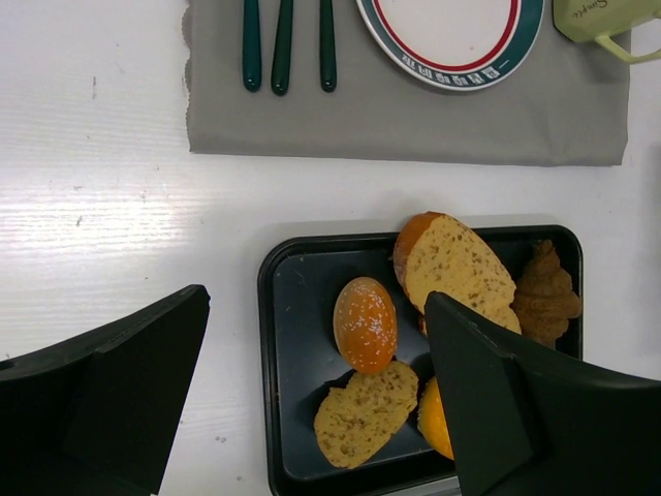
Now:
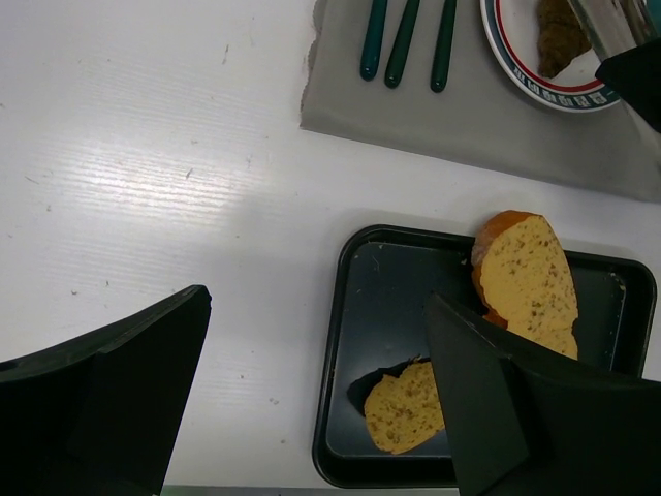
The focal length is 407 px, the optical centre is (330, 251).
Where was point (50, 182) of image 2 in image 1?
out of view
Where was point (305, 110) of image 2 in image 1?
[192, 133]
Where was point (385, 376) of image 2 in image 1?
[332, 389]
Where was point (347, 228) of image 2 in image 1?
[262, 247]
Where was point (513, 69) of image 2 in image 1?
[402, 57]
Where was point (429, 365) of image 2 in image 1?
[374, 368]
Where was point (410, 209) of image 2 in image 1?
[325, 215]
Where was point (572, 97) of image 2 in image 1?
[466, 75]
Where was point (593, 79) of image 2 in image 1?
[483, 54]
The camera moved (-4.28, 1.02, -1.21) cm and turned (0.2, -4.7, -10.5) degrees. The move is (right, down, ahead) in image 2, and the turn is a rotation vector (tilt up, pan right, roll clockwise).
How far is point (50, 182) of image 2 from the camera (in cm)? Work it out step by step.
Match in image 1: out of view, so can't triangulate
Depth by eye ≈ 31.3 cm
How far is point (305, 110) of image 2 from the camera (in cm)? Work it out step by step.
Match in image 1: (192, 133)
Lens distortion: small
Without the rotation = (192, 133) rotated by (-0.2, 4.7, 10.5) degrees = (251, 117)
Shift in x = 251 − 305 = -54 px
Pixels from centre = 251 − 330 = -79 px
Depth = (focal length × move right − pixels from centre × move ahead) / shift = (407 × (-4.28) − (-79) × (-1.21)) / (-54) = (-1741.96 − 95.59) / (-54) = -1837.55 / (-54) = 34.0 cm
